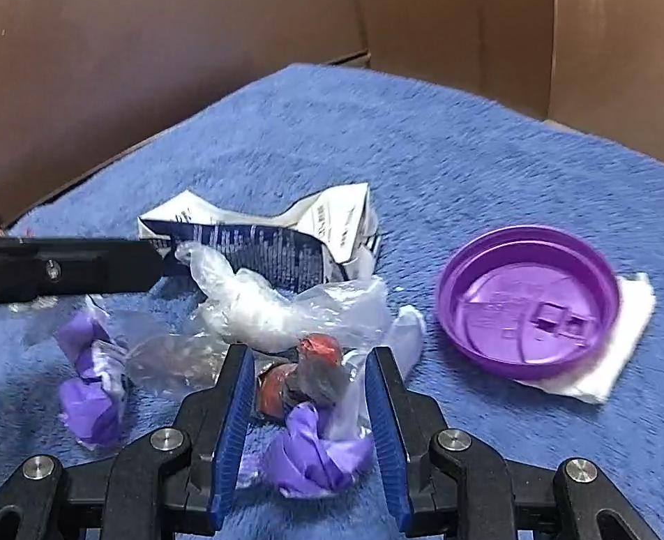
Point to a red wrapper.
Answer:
[310, 371]

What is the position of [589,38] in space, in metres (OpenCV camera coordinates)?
(0.619, -0.531, 0.773)

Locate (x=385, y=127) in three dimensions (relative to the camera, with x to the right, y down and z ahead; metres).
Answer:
(0.045, -0.116, 0.339)

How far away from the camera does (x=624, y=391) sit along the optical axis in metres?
0.157

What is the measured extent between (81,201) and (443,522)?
39.0 cm

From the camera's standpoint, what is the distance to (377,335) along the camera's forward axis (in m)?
0.175

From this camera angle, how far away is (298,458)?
5.39 inches

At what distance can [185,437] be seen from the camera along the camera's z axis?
79 millimetres

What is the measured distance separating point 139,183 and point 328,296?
0.250 meters

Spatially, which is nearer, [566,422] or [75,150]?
[566,422]

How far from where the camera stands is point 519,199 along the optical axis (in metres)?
0.254

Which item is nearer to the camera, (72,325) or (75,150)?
(72,325)

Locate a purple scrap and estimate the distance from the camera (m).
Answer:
(313, 453), 0.136 m

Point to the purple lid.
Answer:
(524,301)

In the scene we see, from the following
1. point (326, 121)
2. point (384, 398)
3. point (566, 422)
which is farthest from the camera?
point (326, 121)

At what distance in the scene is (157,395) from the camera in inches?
7.79

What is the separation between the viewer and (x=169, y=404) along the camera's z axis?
0.194m

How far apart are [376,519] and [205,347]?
106 mm

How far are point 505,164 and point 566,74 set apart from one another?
2.891 feet

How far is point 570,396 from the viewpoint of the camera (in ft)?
0.537

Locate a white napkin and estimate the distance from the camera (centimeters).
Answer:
(615, 343), 15.8 centimeters
